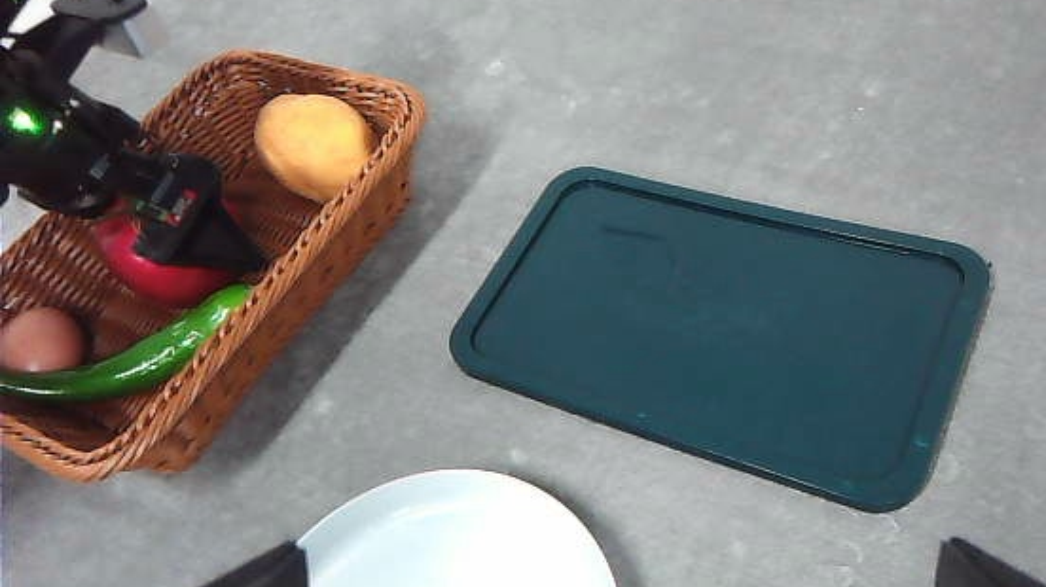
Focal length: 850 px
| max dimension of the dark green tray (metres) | 0.265 |
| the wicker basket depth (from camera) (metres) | 0.416 |
